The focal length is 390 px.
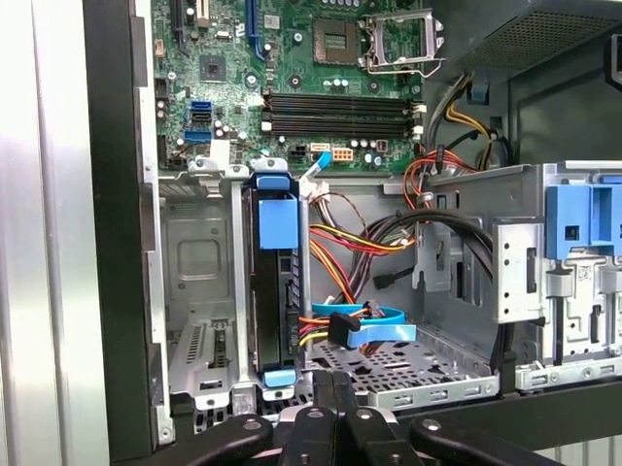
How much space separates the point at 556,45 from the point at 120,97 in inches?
13.07

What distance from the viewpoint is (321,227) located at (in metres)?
0.306

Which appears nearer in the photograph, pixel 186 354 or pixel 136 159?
pixel 136 159

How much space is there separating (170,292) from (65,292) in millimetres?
86

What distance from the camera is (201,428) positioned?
0.638 feet

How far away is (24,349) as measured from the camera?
1.046 feet

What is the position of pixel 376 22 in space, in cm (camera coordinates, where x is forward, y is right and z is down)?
(35.1, 6.0, -19.8)

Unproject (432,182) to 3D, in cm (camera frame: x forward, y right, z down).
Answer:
(35.2, 11.2, -5.2)

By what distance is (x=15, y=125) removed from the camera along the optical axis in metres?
0.310

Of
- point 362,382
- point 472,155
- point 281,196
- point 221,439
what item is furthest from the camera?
point 472,155

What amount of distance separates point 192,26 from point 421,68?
8.09 inches

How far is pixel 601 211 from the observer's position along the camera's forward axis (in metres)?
0.241

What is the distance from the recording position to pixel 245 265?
0.210 m

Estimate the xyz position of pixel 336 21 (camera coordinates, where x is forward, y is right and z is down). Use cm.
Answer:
(34.7, 2.3, -19.7)

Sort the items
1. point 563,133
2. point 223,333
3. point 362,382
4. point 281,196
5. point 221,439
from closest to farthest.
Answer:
point 221,439 → point 281,196 → point 362,382 → point 223,333 → point 563,133

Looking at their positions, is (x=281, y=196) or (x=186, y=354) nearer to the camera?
(x=281, y=196)

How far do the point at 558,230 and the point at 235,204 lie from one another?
191 millimetres

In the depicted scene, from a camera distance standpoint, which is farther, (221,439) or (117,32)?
(117,32)

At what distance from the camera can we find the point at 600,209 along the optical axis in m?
0.242

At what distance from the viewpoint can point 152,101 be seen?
179 mm

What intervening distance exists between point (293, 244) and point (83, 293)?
0.743 feet

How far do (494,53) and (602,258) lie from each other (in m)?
0.190

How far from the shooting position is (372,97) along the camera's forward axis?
0.353m
